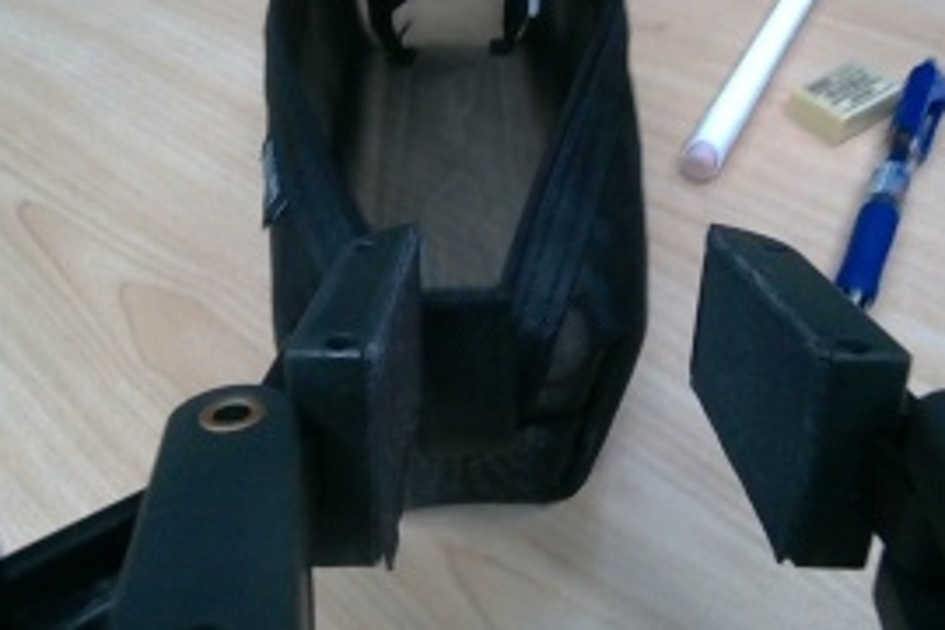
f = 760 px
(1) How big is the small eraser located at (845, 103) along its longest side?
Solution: Estimated 1.4in.
